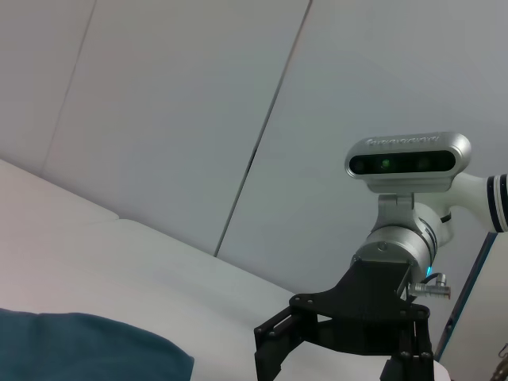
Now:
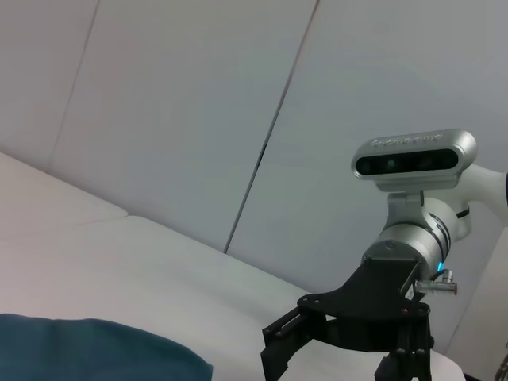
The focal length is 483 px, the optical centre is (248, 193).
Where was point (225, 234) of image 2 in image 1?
[216, 238]
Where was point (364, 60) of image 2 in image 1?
[354, 66]
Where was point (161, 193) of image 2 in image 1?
[153, 197]
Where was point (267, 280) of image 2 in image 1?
[258, 283]
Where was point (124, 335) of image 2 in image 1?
[108, 329]
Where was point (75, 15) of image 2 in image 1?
[70, 21]
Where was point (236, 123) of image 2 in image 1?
[227, 127]
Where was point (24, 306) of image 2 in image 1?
[8, 300]
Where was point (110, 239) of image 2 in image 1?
[100, 240]
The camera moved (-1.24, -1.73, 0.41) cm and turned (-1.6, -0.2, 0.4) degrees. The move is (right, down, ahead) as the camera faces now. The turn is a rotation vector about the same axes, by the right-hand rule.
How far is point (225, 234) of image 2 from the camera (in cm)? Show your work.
In image 1: (216, 238)
Lens distortion: small
Corrected for the turn = (216, 238) rotated by (1.6, 0.2, -0.4) degrees = (218, 225)
Parallax in y = 225 − 234 = -9 px, too small to triangulate
Depth ≈ 86.6 cm
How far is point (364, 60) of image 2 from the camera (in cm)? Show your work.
In image 1: (354, 66)
Lens distortion: small
Corrected for the turn = (354, 66) rotated by (1.6, 0.2, -0.4) degrees = (356, 51)
Parallax in y = 51 − 60 = -9 px, too small to triangulate
Depth ≈ 77.5 cm
